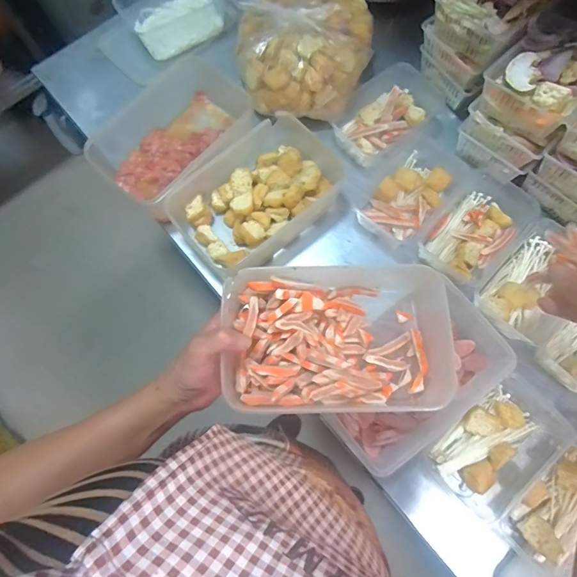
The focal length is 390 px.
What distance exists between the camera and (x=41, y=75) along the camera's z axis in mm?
714

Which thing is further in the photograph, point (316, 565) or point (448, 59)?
point (448, 59)

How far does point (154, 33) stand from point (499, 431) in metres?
0.806

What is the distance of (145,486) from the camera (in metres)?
0.214

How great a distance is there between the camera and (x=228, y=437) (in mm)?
292

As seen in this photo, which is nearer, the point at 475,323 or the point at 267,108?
the point at 475,323

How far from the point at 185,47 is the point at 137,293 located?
141.3 centimetres

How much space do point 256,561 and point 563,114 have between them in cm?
55.8

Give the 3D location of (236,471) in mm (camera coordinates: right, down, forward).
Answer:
(-36, 126, 266)

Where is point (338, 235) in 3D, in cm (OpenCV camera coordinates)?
(7.6, -8.1, 58.6)

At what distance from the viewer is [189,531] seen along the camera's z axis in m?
0.204

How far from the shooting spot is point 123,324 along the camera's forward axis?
6.185 feet

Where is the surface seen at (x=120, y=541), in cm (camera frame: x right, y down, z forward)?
(-8.1, 12.2, 18.7)

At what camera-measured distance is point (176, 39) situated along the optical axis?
68.1 cm

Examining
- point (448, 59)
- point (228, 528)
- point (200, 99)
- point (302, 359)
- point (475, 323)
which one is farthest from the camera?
point (200, 99)

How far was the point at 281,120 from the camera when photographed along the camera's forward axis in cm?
56.9

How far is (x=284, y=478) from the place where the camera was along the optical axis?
292 mm

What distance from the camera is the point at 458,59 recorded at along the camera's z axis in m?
0.544

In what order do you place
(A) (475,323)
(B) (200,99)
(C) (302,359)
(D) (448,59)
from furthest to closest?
(B) (200,99) > (D) (448,59) > (A) (475,323) > (C) (302,359)

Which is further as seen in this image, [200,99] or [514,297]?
[200,99]

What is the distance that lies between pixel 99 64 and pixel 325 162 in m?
0.498

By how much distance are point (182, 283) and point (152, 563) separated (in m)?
1.747

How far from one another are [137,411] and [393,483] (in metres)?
0.316
